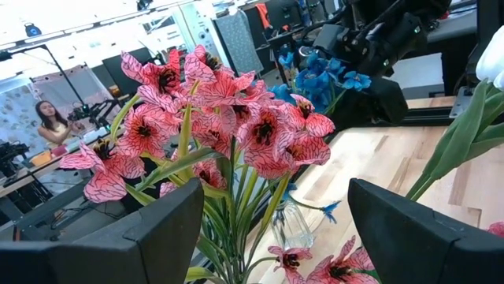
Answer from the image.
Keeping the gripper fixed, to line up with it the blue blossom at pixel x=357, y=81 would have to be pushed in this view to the left.
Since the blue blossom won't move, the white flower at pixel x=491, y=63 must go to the left in the image to meet it.
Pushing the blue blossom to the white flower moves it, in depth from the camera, closer
